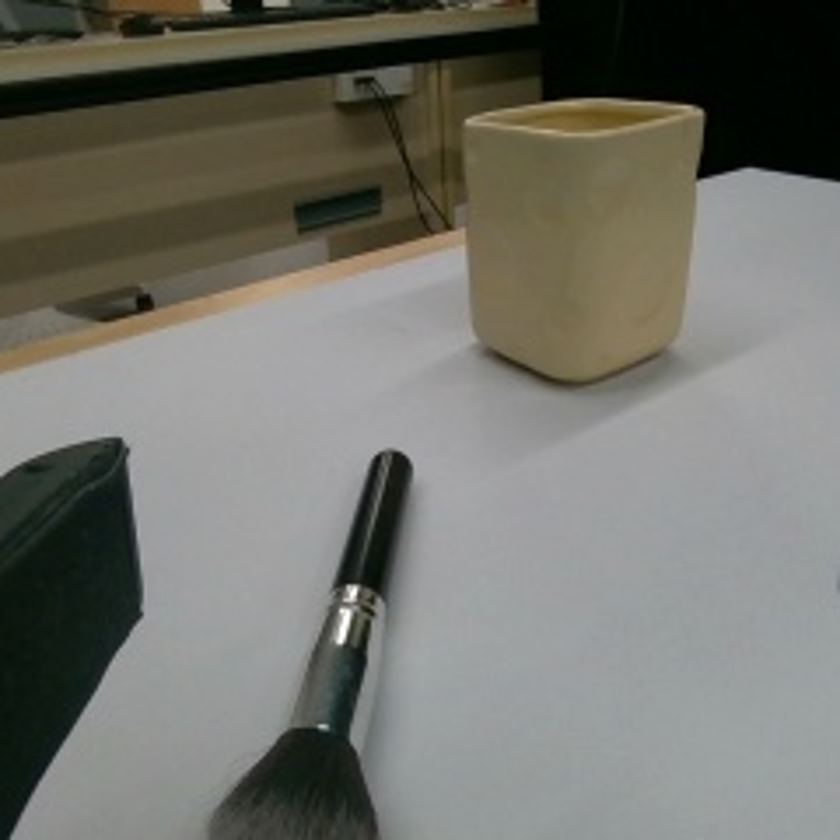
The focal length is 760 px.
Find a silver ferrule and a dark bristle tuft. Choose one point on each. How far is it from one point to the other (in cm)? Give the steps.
Silver ferrule: at (341, 684), depth ~ 18.4 cm
Dark bristle tuft: at (299, 799), depth ~ 15.3 cm
Gap across the image ~ 1.4 cm
Depth gap = 18.4 - 15.3 = 3.1 cm
Total distance = sqrt(gap across the image**2 + depth gap**2) = sqrt(1.4**2 + 3.1**2) = 3.4 cm
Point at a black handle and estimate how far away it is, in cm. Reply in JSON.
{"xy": [386, 484], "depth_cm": 25.9}
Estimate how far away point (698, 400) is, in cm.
32.6
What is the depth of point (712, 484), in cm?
27.2
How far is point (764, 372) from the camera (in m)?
0.343
